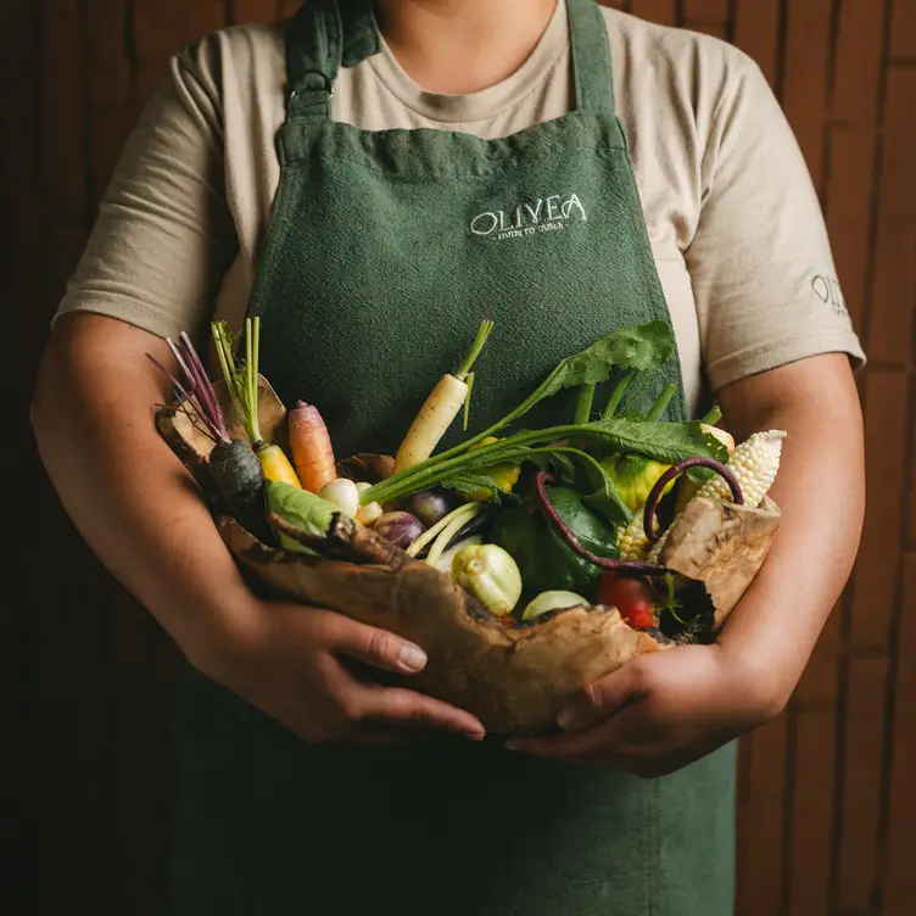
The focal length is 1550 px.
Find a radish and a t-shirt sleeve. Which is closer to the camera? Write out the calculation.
Radish: pixel (224, 451), depth ≈ 95.4 cm
T-shirt sleeve: pixel (761, 244), depth ≈ 110.3 cm
Depths: 95.4 < 110.3
Closer: radish
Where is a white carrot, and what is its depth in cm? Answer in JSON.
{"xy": [440, 408], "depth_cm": 103.4}
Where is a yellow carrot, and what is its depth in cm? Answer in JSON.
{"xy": [250, 398], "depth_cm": 102.3}
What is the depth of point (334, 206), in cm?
109.9
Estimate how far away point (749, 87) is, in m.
1.133
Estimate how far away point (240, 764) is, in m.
1.136
